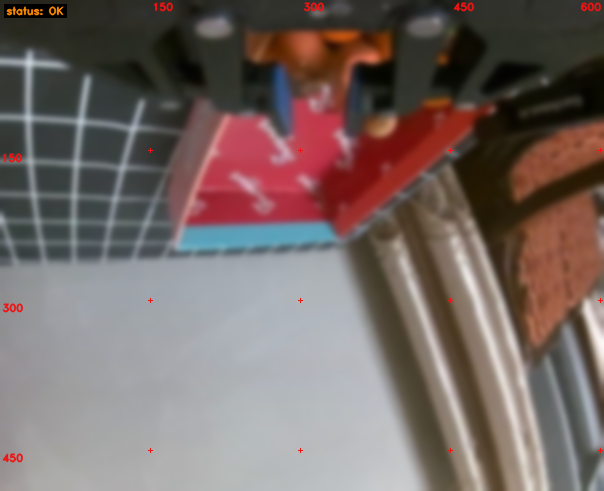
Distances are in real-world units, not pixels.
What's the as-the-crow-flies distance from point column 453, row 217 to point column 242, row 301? 0.401 metres
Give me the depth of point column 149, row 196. 0.304 metres
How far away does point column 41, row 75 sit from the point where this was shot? 0.150 metres
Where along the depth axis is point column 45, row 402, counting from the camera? 0.315 metres
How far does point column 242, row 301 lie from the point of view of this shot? 0.527 metres
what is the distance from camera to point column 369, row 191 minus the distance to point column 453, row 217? -0.296 metres
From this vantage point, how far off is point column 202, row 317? 0.482 metres
